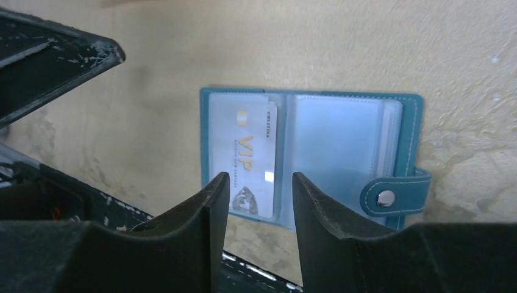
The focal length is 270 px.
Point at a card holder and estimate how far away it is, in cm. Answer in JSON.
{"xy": [336, 135], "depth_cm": 16.8}
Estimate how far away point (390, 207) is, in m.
0.147
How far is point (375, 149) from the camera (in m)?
0.158
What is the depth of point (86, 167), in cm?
33.2
